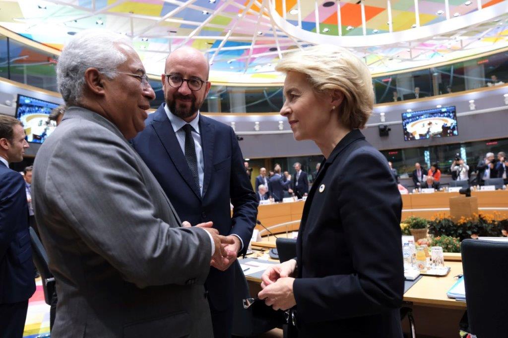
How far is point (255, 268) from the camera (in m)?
3.350
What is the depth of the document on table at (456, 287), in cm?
219.9
